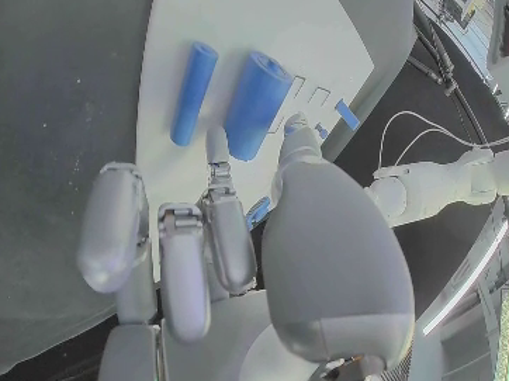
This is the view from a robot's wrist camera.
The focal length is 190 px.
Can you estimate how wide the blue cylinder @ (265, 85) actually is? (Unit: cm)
It's about 3.0 centimeters across.
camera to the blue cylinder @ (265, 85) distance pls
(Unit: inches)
I'd say 4.4 inches.
